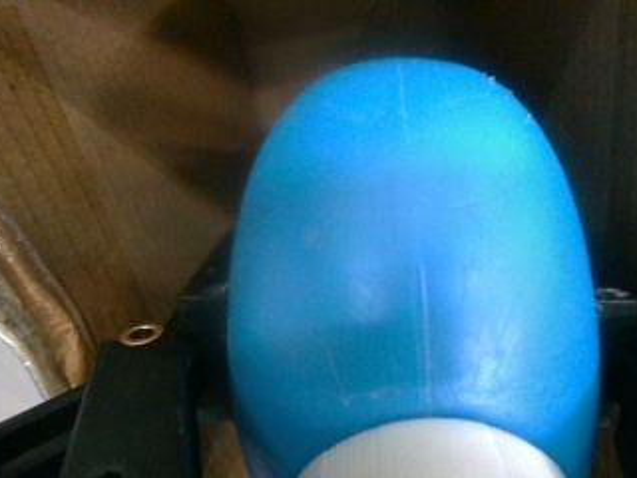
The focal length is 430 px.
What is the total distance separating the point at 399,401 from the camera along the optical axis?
0.062m

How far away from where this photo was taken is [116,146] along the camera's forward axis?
9.1 cm

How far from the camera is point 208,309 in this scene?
81mm

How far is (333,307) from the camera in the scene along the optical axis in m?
0.067

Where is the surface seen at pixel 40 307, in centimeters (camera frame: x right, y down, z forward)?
(-4.2, 1.0, 6.7)

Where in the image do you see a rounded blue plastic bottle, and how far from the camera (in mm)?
[411, 228], 67 mm

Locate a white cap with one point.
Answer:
[430, 455]

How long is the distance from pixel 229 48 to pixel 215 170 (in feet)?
0.205

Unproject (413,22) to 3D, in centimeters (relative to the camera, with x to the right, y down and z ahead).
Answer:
(4.0, -9.1, 18.0)

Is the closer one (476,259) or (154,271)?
(476,259)

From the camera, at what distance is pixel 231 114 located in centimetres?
16.6

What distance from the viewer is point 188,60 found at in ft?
0.436

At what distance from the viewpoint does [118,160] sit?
9.1cm

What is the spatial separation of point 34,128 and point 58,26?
0.022 meters

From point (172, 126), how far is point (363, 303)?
0.257 ft

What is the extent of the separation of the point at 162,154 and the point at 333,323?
0.068 metres

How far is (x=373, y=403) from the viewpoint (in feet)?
0.206

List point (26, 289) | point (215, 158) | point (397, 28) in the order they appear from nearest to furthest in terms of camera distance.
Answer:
point (26, 289) → point (215, 158) → point (397, 28)

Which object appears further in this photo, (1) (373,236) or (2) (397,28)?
(2) (397,28)
